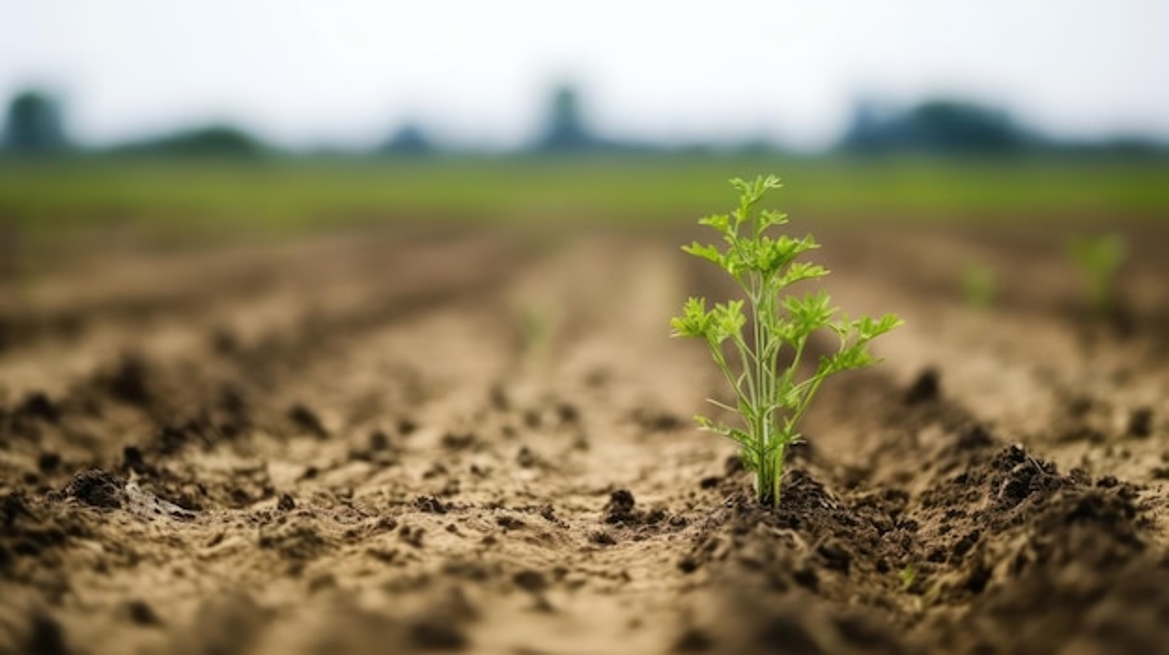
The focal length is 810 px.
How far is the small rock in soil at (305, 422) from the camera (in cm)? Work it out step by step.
Edge pixels: (292, 405), (326, 437)
True size: about 36.4 cm
Size in pixels = sqrt((326 - 292)^2 + (437 - 405)^2) = 47 px
Depth = focal length * true size / size in pixels = 810 * 36.4 / 47 = 627.3 cm
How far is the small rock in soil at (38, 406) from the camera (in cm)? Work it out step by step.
Edge pixels: (19, 405), (59, 415)
True size: about 30.1 cm
Size in pixels = sqrt((59 - 19)^2 + (415 - 405)^2) = 41 px
Depth = focal length * true size / size in pixels = 810 * 30.1 / 41 = 594.7 cm
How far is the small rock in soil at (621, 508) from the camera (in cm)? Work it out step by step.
Edge pixels: (619, 488), (619, 523)
True size: about 18.2 cm
Size in pixels = 523 - 488 = 35 px
Depth = focal length * true size / size in pixels = 810 * 18.2 / 35 = 421.2 cm
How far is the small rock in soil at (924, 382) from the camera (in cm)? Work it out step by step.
Edge pixels: (925, 366), (924, 402)
True size: about 28.0 cm
Size in pixels = sqrt((925 - 924)^2 + (402 - 366)^2) = 36 px
Depth = focal length * true size / size in pixels = 810 * 28.0 / 36 = 630.0 cm
